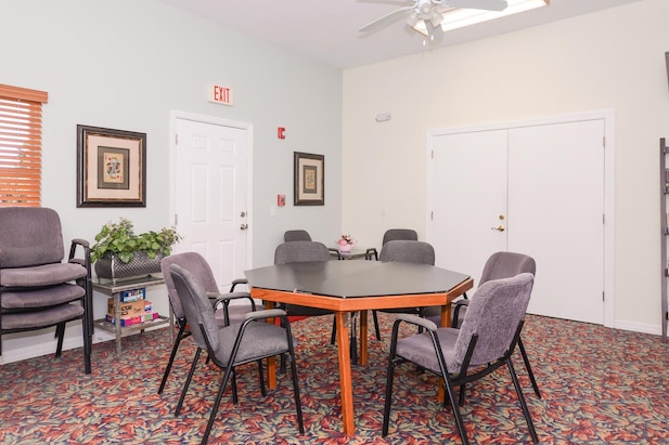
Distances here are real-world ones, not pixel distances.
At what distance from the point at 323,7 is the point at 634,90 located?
10.5ft

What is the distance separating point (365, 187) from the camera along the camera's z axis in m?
6.53

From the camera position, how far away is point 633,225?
452cm

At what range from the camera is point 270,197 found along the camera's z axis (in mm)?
5684

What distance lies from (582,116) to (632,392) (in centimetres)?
294

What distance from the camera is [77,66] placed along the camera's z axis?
3883 mm

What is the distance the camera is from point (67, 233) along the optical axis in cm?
386

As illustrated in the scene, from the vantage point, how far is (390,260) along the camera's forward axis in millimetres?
4102

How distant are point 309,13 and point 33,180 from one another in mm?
3033

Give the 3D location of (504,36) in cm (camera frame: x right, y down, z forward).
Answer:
(198, -217, 525)

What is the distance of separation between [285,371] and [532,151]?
3685mm

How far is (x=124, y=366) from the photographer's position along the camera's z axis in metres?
3.49

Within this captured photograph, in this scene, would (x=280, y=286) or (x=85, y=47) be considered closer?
(x=280, y=286)

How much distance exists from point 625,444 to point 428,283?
50.8 inches

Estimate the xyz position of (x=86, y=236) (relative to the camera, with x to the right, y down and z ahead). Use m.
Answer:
(-2.18, 0.12, 3.98)

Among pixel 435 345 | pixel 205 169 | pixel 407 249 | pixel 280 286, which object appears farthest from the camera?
pixel 205 169

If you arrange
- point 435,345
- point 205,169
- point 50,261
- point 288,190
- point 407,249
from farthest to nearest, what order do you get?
point 288,190 → point 205,169 → point 407,249 → point 50,261 → point 435,345

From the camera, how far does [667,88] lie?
4307 mm

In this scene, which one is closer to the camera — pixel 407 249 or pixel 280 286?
pixel 280 286

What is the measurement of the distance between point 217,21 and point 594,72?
405 centimetres

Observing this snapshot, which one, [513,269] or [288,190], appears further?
[288,190]

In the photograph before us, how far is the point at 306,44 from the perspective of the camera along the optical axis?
566cm

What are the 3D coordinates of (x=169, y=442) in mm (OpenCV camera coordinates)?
(-859, 1147, 2371)
